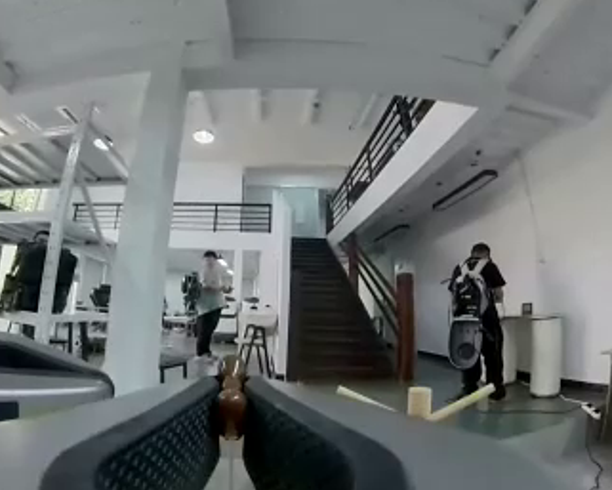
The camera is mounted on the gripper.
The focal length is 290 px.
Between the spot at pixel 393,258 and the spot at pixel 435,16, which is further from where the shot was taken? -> spot at pixel 393,258
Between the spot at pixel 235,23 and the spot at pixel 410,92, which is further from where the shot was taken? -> spot at pixel 410,92
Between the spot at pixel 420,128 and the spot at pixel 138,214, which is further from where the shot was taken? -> spot at pixel 420,128
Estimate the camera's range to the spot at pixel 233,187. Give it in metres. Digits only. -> 6.82
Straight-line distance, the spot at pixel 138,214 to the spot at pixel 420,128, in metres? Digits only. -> 2.94
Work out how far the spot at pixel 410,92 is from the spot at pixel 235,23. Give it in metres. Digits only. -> 1.31
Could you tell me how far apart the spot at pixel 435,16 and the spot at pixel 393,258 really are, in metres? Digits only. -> 4.64
